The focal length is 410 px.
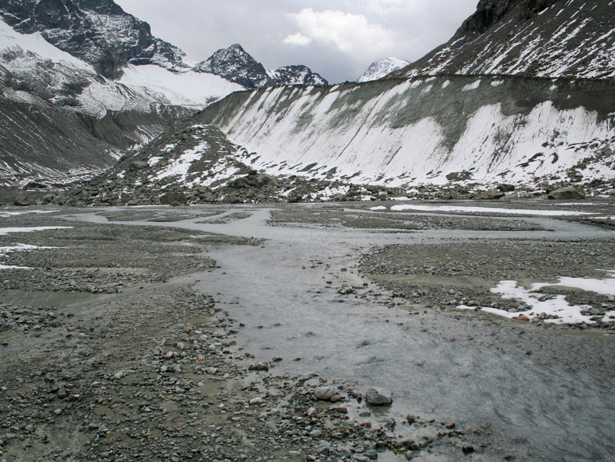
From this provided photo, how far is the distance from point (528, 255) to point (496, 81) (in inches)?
1610

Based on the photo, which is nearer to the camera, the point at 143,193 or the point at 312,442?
the point at 312,442

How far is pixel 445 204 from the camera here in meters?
28.4

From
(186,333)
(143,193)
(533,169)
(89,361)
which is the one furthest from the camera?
(143,193)

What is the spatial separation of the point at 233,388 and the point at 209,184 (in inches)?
1888

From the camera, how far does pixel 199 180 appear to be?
5278 cm

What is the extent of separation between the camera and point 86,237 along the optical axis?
60.1 ft

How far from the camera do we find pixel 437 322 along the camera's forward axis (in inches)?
281

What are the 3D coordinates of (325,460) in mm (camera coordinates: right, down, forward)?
(168, 2096, 3712)

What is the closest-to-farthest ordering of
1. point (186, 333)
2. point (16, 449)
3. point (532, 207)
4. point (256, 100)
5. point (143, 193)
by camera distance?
1. point (16, 449)
2. point (186, 333)
3. point (532, 207)
4. point (143, 193)
5. point (256, 100)

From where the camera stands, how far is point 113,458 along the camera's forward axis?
148 inches

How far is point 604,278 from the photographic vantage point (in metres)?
8.58

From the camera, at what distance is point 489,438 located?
4000mm

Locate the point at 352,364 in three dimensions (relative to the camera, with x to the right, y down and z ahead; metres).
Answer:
(0.63, 1.86, 5.67)

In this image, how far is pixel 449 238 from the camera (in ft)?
52.3

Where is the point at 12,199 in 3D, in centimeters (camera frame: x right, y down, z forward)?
(-4096, -439, 5681)

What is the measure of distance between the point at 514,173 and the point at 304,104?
126 feet

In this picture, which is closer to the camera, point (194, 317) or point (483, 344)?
point (483, 344)

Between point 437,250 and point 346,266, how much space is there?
342 cm

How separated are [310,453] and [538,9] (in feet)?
302

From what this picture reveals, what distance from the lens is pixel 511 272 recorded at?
389 inches

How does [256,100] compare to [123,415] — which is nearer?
[123,415]

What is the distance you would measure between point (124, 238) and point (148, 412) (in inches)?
603
